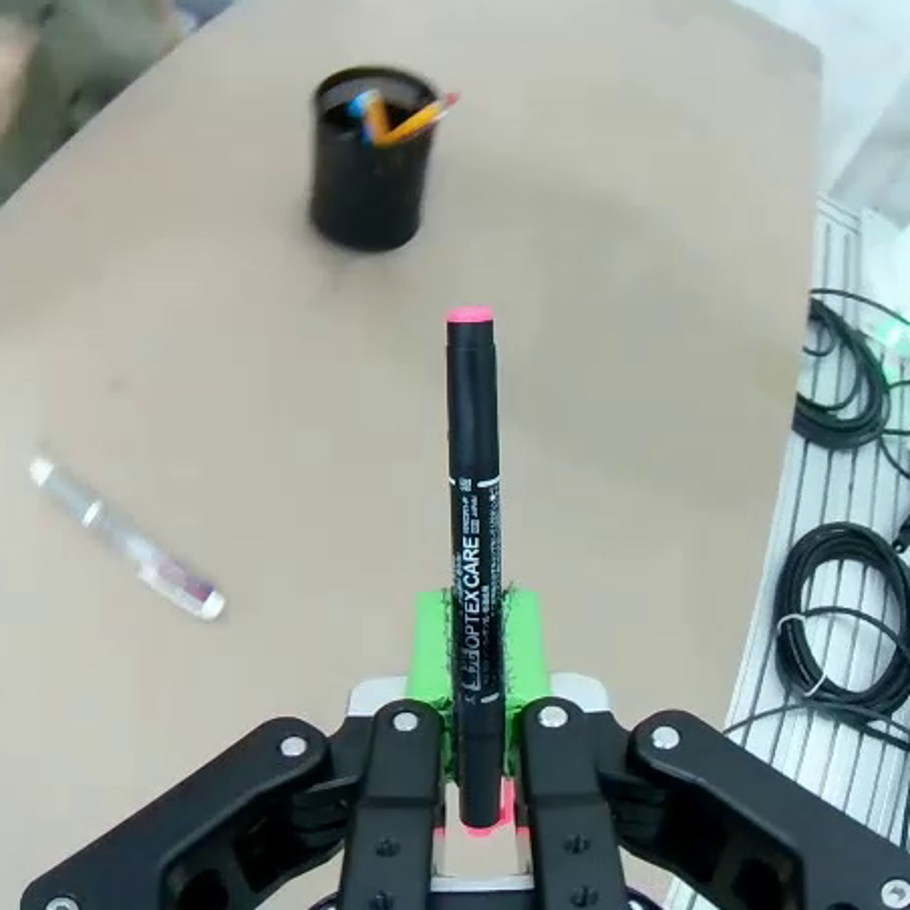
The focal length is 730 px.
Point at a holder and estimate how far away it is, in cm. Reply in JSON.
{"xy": [369, 160], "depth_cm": 40.3}
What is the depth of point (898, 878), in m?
0.069
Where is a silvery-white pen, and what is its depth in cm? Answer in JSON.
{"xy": [127, 538], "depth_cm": 36.3}
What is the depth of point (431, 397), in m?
0.438
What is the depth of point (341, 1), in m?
0.622
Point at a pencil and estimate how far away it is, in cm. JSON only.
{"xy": [411, 121], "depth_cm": 39.5}
